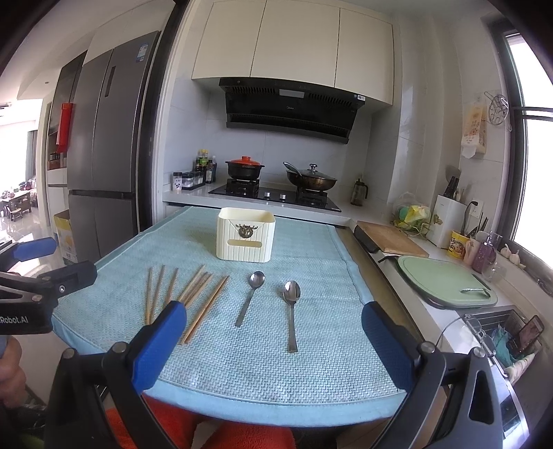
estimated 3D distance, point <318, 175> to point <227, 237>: 81.2 cm
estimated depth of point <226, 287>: 48.0 cm
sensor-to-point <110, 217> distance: 107.0 cm
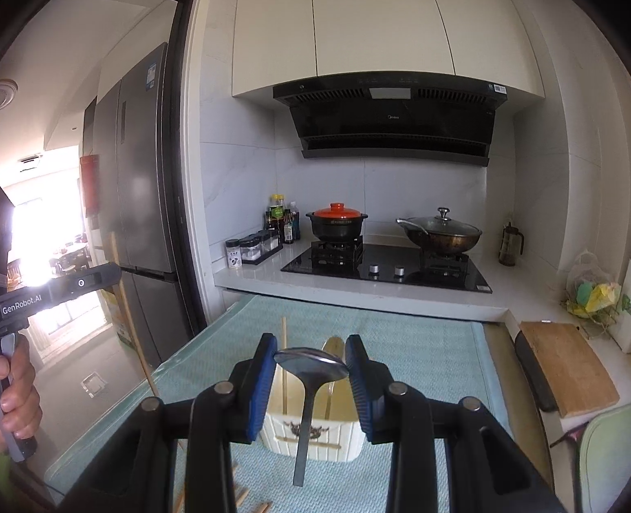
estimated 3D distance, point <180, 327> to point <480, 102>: 159.2 cm
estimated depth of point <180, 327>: 100.7 cm
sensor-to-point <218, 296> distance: 93.1 cm
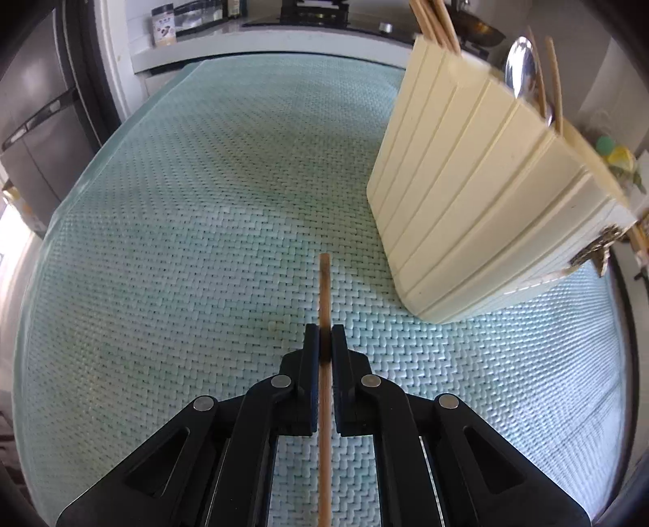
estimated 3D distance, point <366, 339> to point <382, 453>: 8.1 cm
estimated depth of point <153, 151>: 18.6 cm
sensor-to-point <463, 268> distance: 9.3 cm
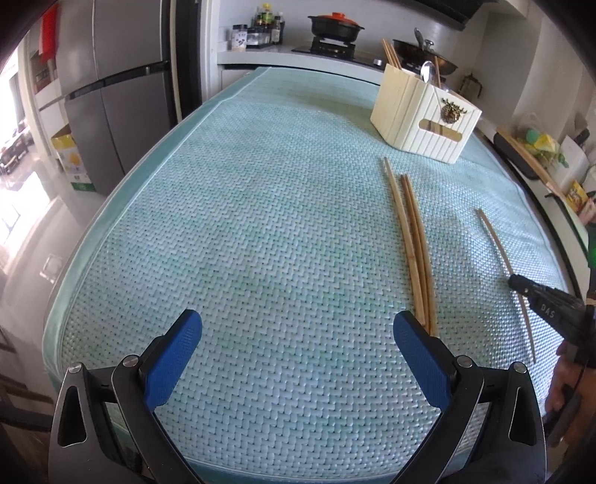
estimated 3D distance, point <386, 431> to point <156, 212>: 25.4 cm
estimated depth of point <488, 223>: 24.5 cm
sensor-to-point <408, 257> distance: 18.7 cm
